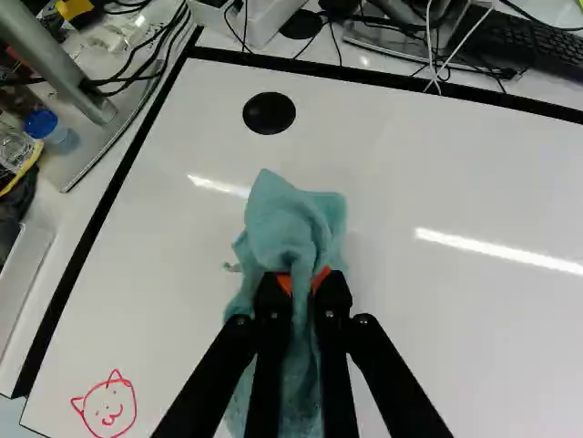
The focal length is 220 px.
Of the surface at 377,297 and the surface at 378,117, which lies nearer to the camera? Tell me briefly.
Should be the surface at 377,297.
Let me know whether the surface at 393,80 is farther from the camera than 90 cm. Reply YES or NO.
NO
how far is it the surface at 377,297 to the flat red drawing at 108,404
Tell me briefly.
About 34.8 cm apart.
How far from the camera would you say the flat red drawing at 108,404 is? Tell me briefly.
The flat red drawing at 108,404 sits about 24.6 cm away.
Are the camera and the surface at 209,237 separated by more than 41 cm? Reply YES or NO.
NO
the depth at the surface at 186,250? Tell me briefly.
I'd estimate 30.0 cm.
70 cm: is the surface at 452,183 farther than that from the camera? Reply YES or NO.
NO
